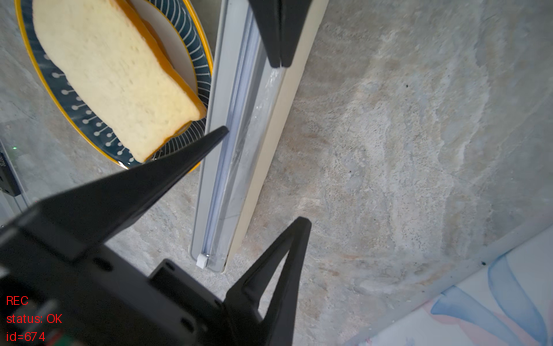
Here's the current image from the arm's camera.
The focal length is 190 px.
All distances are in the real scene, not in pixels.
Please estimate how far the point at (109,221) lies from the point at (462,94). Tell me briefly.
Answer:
About 234 millimetres apart.
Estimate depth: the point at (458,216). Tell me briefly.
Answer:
Around 198 millimetres.
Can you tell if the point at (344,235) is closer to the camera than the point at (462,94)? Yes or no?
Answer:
No
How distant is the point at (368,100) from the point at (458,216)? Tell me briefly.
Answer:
Approximately 149 millimetres.
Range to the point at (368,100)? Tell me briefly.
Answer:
Roughly 171 millimetres from the viewpoint.
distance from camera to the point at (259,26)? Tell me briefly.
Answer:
Estimated at 68 millimetres.
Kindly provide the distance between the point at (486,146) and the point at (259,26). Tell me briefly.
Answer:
approx 208 millimetres
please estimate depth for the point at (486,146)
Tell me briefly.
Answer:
164 millimetres or so.
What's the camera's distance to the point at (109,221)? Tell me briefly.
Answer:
Around 69 millimetres.
